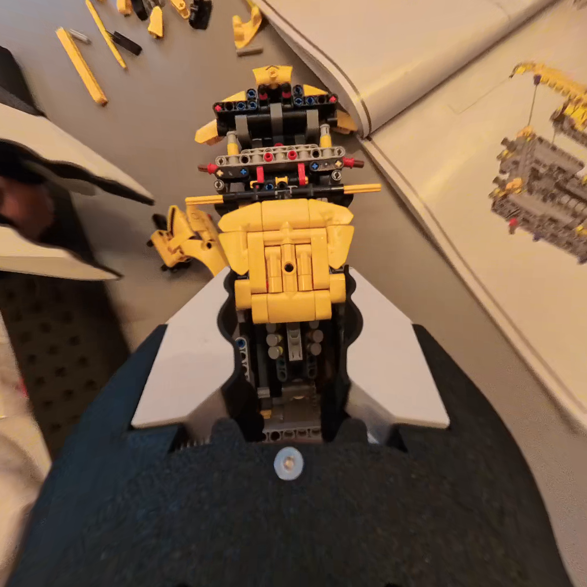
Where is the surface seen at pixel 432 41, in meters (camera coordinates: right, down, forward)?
(0.097, -0.175, 0.171)

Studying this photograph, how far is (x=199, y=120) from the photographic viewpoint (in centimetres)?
22.0

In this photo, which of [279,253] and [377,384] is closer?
[377,384]

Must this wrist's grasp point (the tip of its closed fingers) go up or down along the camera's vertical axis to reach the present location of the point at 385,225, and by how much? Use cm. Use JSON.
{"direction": "up", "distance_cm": 3.8}

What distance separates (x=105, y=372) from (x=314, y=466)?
23.1 cm

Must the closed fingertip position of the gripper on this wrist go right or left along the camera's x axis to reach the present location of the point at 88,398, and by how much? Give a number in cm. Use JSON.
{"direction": "left", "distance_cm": 17.3}

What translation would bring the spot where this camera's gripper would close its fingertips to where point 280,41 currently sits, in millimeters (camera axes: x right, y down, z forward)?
(-10, -199, 58)

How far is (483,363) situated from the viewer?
0.588 ft

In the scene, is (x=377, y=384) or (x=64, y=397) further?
(x=64, y=397)

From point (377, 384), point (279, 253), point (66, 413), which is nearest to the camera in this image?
point (377, 384)

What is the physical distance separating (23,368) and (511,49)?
45.3 centimetres

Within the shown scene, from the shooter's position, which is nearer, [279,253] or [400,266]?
[279,253]

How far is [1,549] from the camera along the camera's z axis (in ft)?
0.708

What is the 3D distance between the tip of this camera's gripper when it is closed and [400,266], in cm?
9.2

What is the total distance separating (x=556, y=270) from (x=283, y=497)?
0.756 feet

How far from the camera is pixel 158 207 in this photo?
0.225m

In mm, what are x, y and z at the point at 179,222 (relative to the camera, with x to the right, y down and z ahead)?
(-88, -55, 191)

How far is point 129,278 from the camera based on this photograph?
0.228 m

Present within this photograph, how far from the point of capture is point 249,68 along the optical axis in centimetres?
21.3

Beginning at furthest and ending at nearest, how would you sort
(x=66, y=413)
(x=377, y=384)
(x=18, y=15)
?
(x=18, y=15) → (x=66, y=413) → (x=377, y=384)

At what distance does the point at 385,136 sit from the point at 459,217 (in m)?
0.083

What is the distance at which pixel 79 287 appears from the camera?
217 mm

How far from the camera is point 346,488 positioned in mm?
46

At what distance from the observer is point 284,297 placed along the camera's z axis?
12.2cm

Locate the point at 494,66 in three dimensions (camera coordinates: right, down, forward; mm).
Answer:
(134, -152, 165)

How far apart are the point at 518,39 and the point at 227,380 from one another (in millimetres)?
278

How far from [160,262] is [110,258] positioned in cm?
5.2
